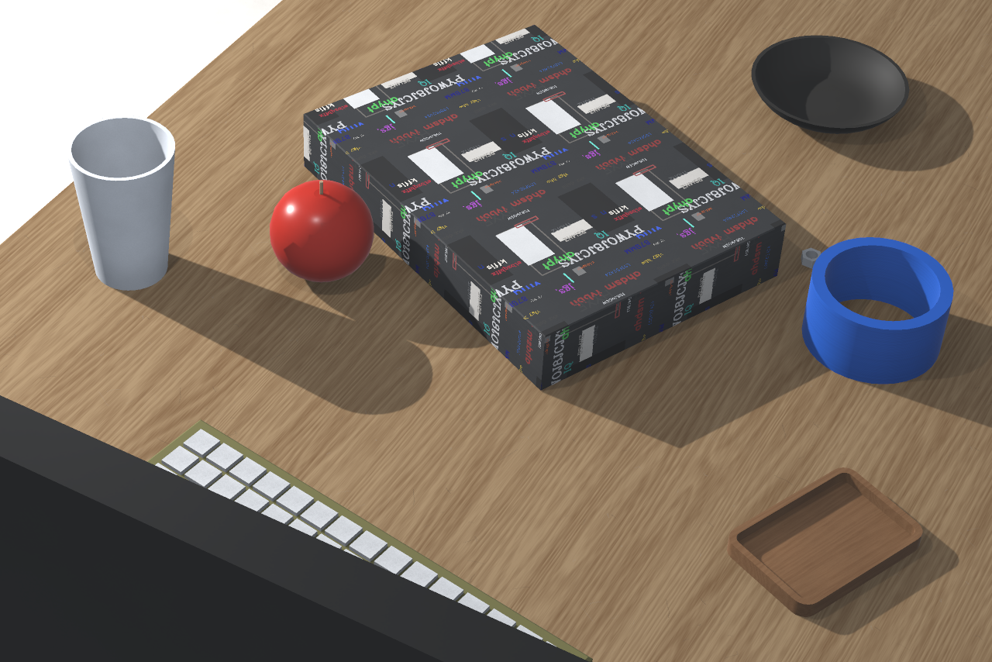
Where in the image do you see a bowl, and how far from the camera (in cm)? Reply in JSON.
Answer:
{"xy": [829, 84], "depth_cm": 168.5}

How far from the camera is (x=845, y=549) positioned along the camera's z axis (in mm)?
1329

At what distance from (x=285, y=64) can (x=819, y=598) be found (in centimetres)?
63.6

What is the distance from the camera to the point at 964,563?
4.362 feet

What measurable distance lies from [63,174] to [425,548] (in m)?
1.424

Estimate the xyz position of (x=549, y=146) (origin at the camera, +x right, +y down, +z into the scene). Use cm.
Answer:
(3.8, -12.9, 153.8)

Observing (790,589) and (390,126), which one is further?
(390,126)

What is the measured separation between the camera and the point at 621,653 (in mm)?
1266

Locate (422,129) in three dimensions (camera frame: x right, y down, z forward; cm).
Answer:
(-5.1, -14.1, 154.6)

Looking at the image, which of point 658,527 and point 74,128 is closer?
point 658,527

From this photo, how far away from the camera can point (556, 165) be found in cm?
152.3

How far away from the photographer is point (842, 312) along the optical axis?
1422mm

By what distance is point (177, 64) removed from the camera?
9.181 ft

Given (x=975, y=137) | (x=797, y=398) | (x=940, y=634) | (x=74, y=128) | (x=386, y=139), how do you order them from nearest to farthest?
(x=940, y=634)
(x=797, y=398)
(x=386, y=139)
(x=975, y=137)
(x=74, y=128)

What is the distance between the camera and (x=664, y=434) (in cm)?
140.0

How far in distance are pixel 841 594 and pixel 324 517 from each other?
1.017 feet

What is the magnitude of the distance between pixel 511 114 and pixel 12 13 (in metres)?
1.474

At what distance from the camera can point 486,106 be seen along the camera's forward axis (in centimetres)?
157.0
